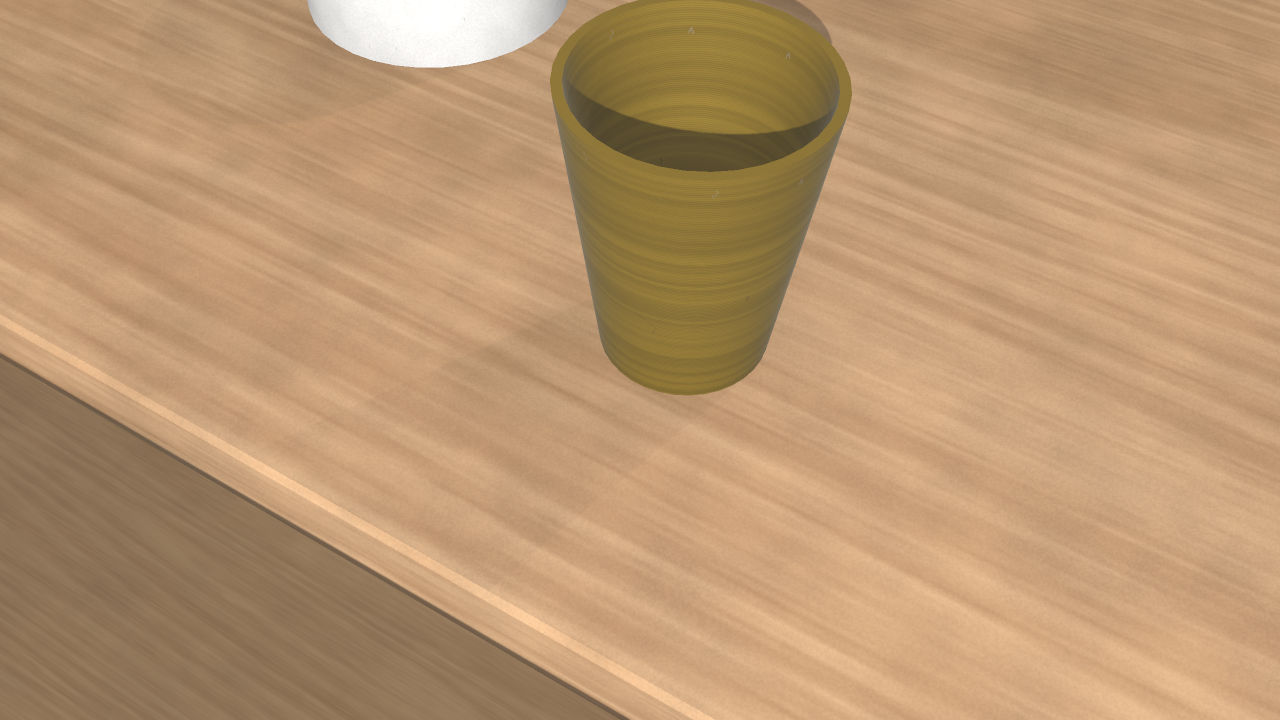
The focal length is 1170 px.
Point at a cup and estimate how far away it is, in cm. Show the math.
Location: (694, 232)
Edges: (562, 146), (806, 231)
Apparent span = sqrt((806 - 562)^2 + (231 - 146)^2) = 258 px
True span ≈ 6.7 cm
Distance = focal length * true span / apparent span = 1170 * 6.7 / 258 = 30.4 cm
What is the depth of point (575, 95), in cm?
30.8
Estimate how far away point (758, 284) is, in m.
0.311
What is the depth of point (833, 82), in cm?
29.8
